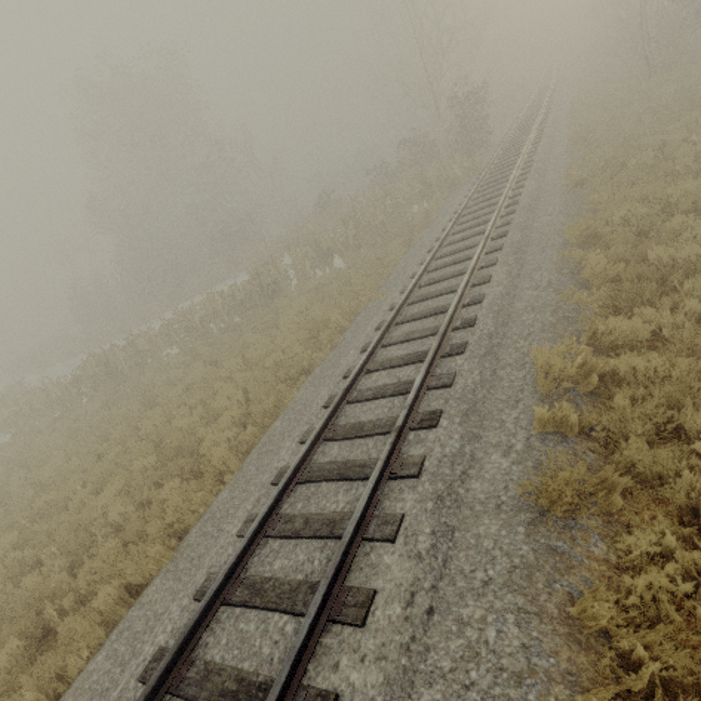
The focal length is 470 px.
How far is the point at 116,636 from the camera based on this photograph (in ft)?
19.0

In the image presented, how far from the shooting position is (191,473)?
979 cm

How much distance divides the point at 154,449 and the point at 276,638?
336 inches

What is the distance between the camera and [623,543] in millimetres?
4882

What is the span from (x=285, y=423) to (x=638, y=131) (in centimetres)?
1672

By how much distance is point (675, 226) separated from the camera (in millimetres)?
9842

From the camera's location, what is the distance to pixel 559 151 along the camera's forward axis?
829 inches

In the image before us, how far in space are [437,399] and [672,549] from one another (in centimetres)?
357

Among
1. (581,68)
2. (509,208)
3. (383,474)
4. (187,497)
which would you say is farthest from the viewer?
(581,68)

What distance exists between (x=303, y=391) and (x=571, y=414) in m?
5.88

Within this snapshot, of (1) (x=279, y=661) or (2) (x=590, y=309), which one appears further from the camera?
(2) (x=590, y=309)

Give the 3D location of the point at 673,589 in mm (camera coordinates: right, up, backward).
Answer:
(2608, -1960, -3997)

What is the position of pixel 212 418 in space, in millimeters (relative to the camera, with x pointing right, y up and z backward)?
(-3566, -1776, -11780)

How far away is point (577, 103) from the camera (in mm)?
31017

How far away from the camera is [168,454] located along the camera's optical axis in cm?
1067

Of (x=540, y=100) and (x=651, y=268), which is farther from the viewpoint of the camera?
(x=540, y=100)

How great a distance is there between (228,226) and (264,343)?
26838 millimetres

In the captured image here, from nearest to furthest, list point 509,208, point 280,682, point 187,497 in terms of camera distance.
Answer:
point 280,682, point 187,497, point 509,208

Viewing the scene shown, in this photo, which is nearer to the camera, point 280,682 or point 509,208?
point 280,682

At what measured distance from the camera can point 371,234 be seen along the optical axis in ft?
74.3

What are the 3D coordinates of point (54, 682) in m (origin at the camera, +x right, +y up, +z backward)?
(-4.04, -4.54, -5.76)
